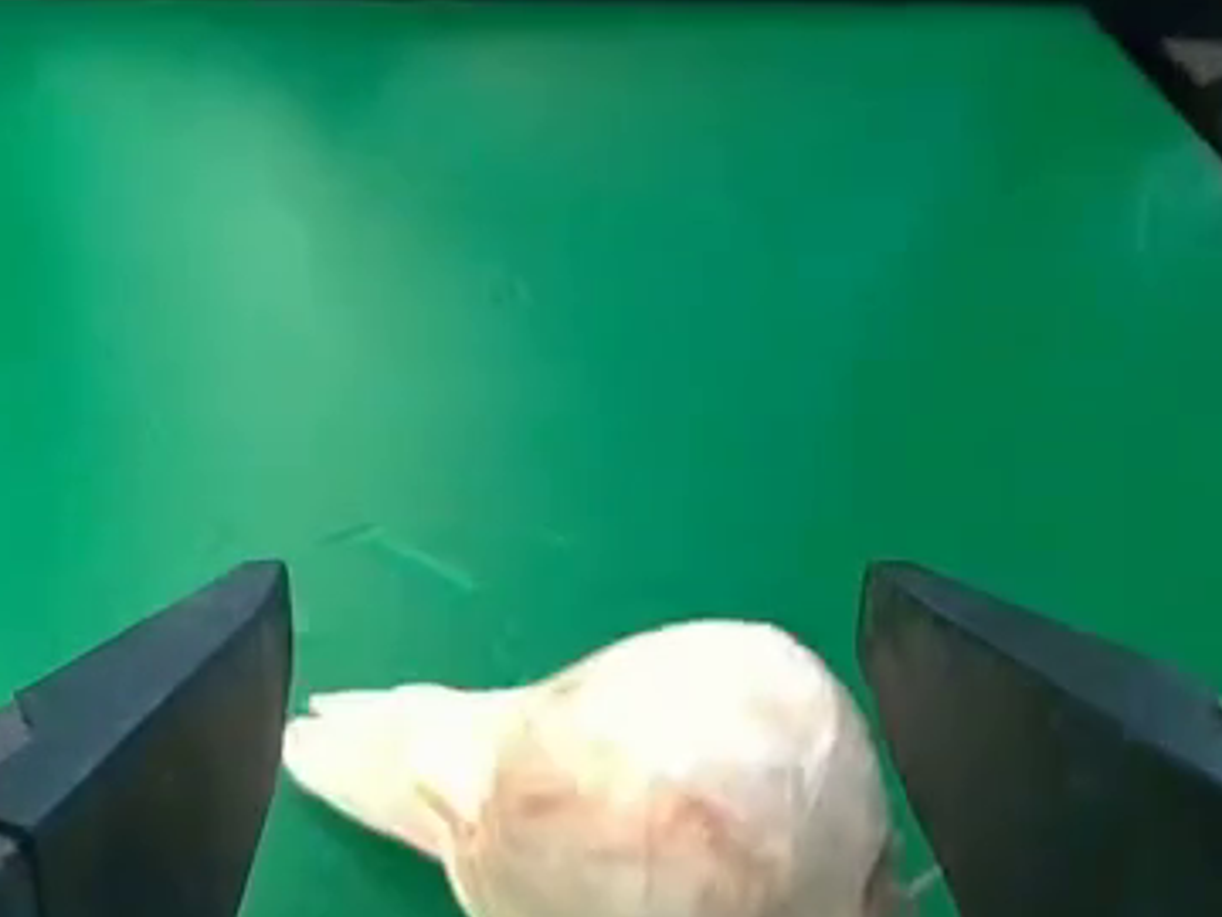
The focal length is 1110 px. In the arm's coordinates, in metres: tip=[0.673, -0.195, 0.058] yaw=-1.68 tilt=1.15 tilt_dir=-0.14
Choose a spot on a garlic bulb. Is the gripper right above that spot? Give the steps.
Garlic bulb: at (643, 799)
Where the gripper would land: (582, 632)
Offset right in the image: about 0.003 m
Offset up in the image: about -0.020 m
Image right, in the arm's axes = (cos(yaw), sin(yaw)) = (cos(-1.68), sin(-1.68)) = (-0.109, -0.994)
Image up, in the arm's axes = (-sin(yaw), cos(yaw)) = (0.994, -0.109)
Move = offset right * image right + offset up * image up = 0.003 * (-0.109, -0.994) + (-0.020) * (0.994, -0.109) = (-0.020, -0.001) m
Target = tip + move = (0.673, -0.195) + (-0.020, -0.001) = (0.653, -0.196) m
Distance to move = sqrt((-0.020)^2 + (-0.001)^2) = 0.02002 m
Lined up (within 0.02 m)? 0.02002 >= 0.02, so no
